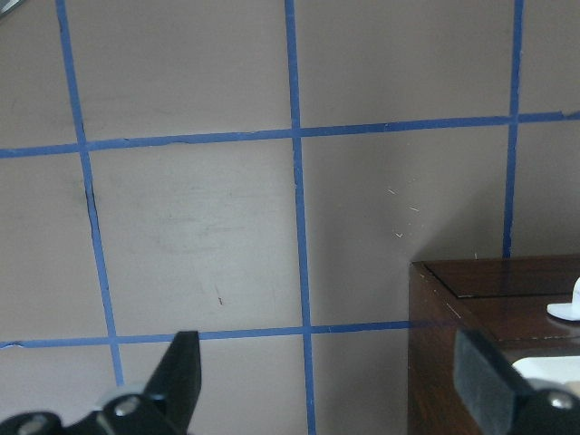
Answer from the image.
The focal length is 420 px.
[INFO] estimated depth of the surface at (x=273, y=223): 49 cm
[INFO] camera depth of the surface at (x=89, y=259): 50 cm
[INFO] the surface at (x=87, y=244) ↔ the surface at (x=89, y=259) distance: 2 cm
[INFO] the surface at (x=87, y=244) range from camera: 50 cm
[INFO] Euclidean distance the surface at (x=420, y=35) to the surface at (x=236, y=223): 29 cm
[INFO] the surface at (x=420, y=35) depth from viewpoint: 45 cm
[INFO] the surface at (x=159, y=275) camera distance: 50 cm
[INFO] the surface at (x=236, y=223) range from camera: 49 cm
